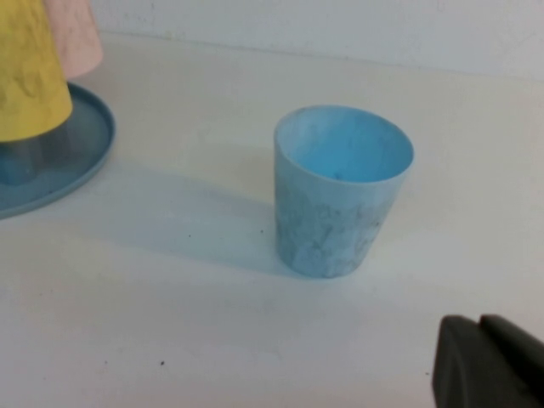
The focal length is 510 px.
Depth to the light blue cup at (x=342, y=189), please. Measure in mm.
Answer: 272 mm
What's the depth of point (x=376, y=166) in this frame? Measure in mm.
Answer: 325 mm
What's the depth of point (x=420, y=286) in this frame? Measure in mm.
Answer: 336 mm
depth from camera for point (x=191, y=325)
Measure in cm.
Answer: 29.3 cm
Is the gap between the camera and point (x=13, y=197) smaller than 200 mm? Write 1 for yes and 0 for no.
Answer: 0
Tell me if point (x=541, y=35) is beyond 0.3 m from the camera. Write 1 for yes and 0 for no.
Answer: 1
